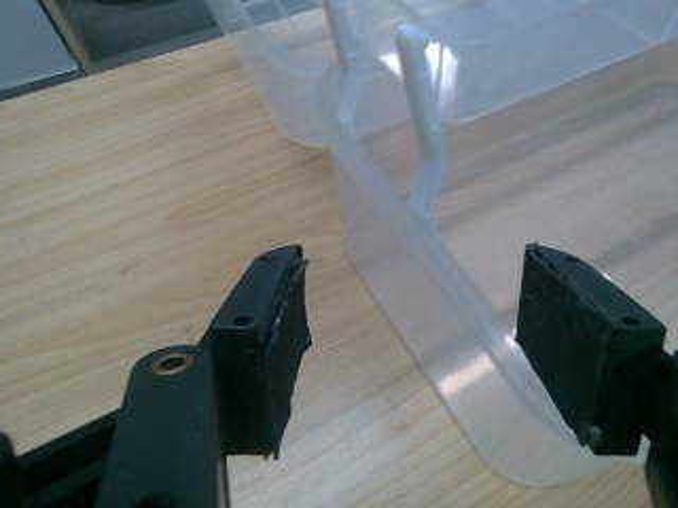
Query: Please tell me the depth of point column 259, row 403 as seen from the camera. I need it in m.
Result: 0.074 metres.
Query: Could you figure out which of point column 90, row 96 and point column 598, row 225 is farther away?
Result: Point column 90, row 96.
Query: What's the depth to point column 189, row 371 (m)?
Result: 0.067 metres.
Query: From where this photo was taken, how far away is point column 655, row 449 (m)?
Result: 0.066 metres.
